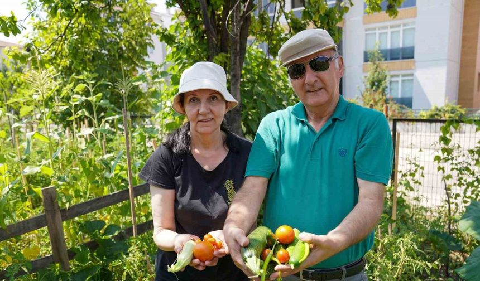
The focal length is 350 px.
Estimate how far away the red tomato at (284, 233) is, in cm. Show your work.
Endpoints: (274, 234), (294, 234)
Actual size ≈ 8.8 cm
Size in pixels = 294 - 274 = 20 px
Distance from the camera = focal length * actual size / size in pixels = 350 * 8.8 / 20 = 154.0 cm
